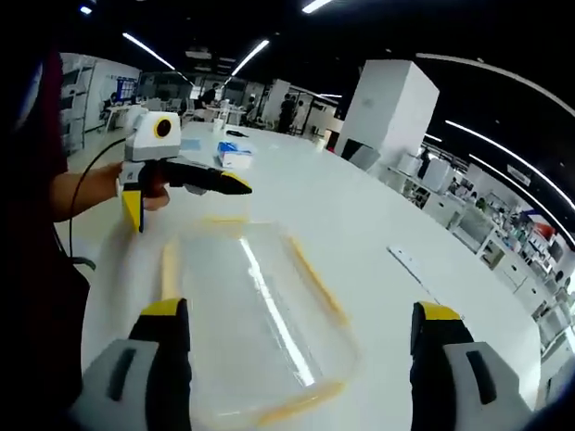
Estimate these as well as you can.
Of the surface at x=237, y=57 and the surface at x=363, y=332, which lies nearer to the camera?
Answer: The surface at x=363, y=332
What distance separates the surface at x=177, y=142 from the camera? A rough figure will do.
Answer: About 230 mm
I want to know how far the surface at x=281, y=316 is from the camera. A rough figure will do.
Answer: About 221 mm
